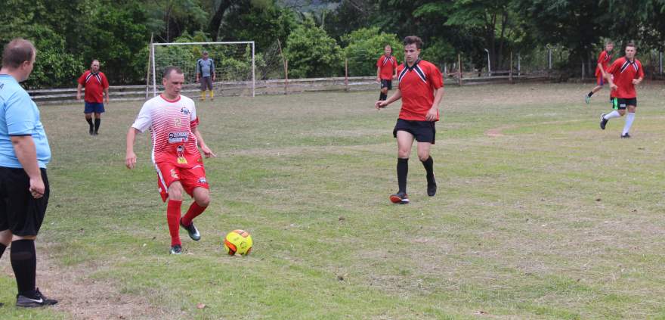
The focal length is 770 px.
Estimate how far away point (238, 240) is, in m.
7.105
